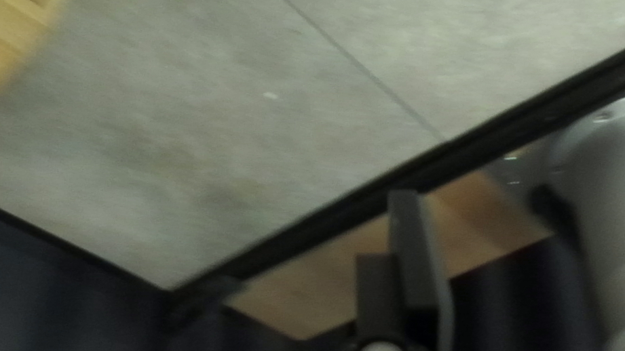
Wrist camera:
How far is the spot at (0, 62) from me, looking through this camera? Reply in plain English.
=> Roughly 249 millimeters.
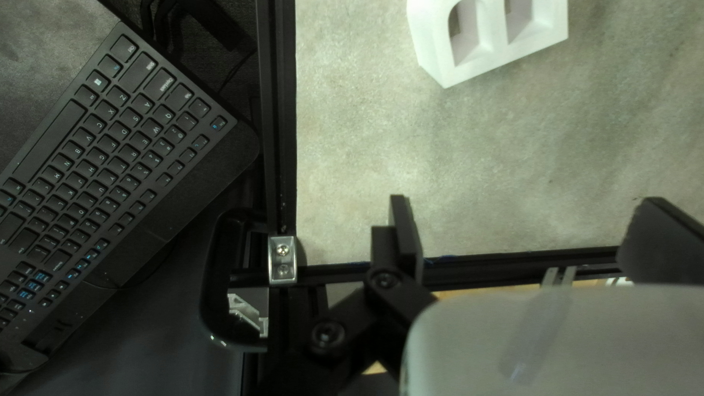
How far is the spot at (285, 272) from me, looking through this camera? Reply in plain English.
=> Roughly 279 millimeters.
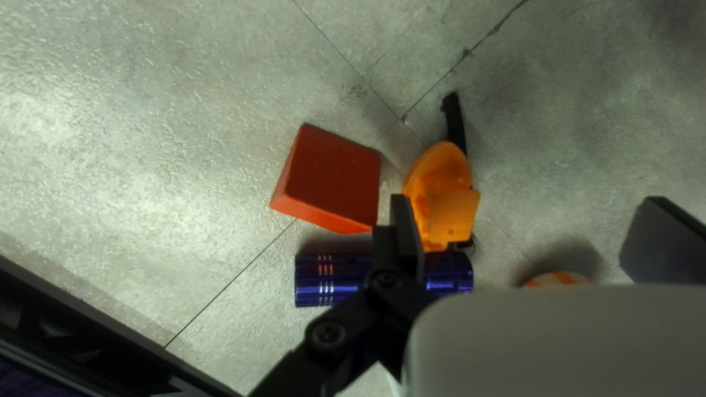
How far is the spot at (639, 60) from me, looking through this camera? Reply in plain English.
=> Roughly 187 millimeters.
